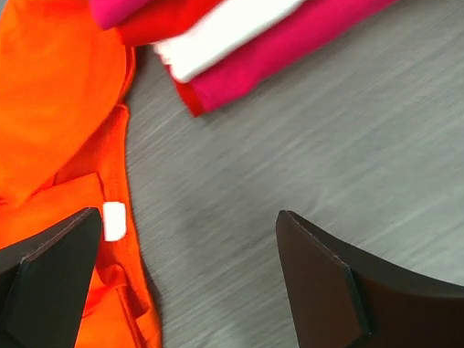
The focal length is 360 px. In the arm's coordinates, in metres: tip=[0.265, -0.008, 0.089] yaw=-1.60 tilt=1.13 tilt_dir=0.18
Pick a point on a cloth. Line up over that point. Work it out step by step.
Cloth: at (328, 15)
Spot straight below the gripper: (236, 229)
Gap right in the image ≈ 0.061 m
Gap up in the image ≈ 0.096 m
Image right, in the arm's axes = (cos(yaw), sin(yaw)) = (cos(-1.60), sin(-1.60)) = (-0.029, -1.000)
Image up, in the arm's axes = (-sin(yaw), cos(yaw)) = (1.000, -0.029)
Move = gap right × image right + gap up × image up = 0.061 × (-0.029, -1.000) + 0.096 × (1.000, -0.029) = (0.094, -0.064) m
Goal = tip + move = (0.265, -0.008) + (0.094, -0.064) = (0.359, -0.072) m
Length of the move = √(0.094² + (-0.064)²) = 0.114 m
Lined up to begin with (within 0.02 m)? 0.114 ≥ 0.02, so no
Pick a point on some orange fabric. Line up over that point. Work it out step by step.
Orange fabric: at (37, 153)
Spot straight below the gripper: (236, 229)
Gap right in the image ≈ -0.137 m
Gap up in the image ≈ 0.054 m
Image right, in the arm's axes = (cos(yaw), sin(yaw)) = (cos(-1.60), sin(-1.60)) = (-0.029, -1.000)
Image up, in the arm's axes = (-sin(yaw), cos(yaw)) = (1.000, -0.029)
Move = gap right × image right + gap up × image up = -0.137 × (-0.029, -1.000) + 0.054 × (1.000, -0.029) = (0.058, 0.135) m
Goal = tip + move = (0.265, -0.008) + (0.058, 0.135) = (0.323, 0.127) m
Length of the move = √(0.058² + 0.135²) = 0.147 m
Lined up to begin with (within 0.02 m)? 0.147 ≥ 0.02, so no
